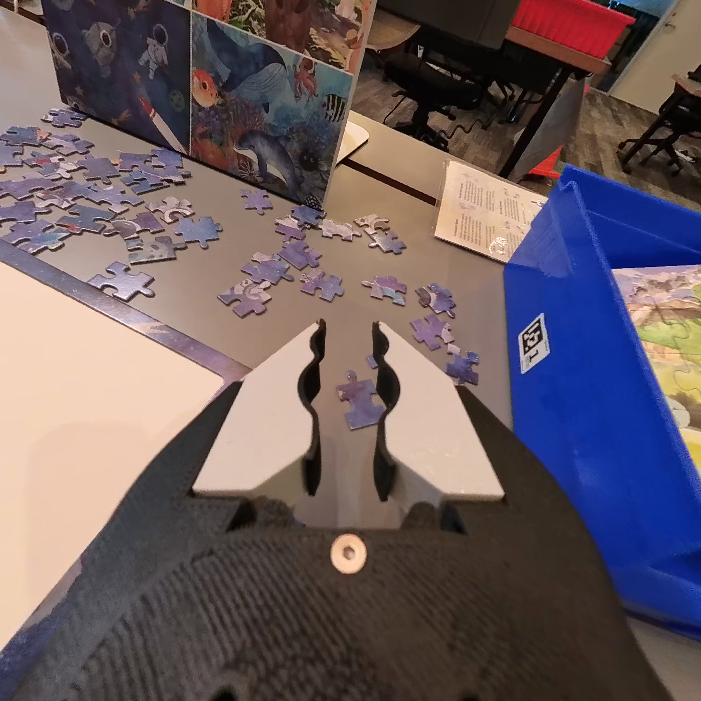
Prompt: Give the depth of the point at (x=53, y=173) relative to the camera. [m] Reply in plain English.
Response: The point at (x=53, y=173) lies at roughly 0.26 m from the camera.

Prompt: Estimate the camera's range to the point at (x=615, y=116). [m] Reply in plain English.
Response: From the viewpoint of this photo, the point at (x=615, y=116) is 4.22 m away.

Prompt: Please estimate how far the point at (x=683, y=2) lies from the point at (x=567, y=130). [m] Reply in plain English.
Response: A straight line from the point at (x=683, y=2) to the point at (x=567, y=130) would be 5.26 m long.

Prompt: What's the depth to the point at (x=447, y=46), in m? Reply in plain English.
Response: The depth of the point at (x=447, y=46) is 1.32 m.

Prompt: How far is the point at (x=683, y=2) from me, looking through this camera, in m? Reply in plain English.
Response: The point at (x=683, y=2) has a depth from the camera of 3.85 m.

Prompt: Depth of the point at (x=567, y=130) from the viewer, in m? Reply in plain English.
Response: The camera depth at the point at (x=567, y=130) is 1.51 m.

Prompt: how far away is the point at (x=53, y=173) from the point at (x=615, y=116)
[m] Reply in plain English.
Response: A straight line from the point at (x=615, y=116) to the point at (x=53, y=173) would be 6.50 m long.

